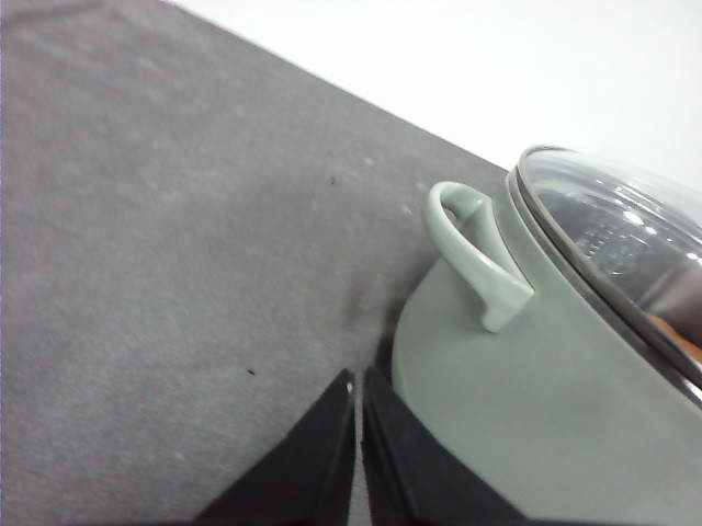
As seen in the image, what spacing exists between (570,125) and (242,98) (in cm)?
45.9

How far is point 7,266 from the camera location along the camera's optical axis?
24.6 centimetres

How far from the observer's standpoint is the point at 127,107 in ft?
1.346

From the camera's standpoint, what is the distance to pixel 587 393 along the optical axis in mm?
170

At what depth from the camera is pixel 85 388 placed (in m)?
0.217

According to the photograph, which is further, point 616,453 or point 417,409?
point 417,409

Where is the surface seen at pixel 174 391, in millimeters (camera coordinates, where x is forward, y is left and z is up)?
(235, 89, -61)

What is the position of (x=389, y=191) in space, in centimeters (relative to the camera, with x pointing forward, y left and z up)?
(51.3, -2.6, 7.3)

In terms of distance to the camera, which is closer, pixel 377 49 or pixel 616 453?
pixel 616 453

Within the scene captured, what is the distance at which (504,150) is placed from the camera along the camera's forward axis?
74.3cm

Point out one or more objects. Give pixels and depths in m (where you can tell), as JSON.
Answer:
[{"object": "side handle", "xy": [478, 258], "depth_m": 0.188}, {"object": "potato", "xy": [671, 334]}]

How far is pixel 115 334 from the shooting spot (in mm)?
244

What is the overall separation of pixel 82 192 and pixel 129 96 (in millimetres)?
153

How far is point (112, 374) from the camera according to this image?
0.228 m

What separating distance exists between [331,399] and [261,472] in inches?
1.20

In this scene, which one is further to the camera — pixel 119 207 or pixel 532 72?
pixel 532 72

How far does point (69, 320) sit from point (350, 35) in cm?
56.5

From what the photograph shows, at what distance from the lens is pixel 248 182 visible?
1.327ft
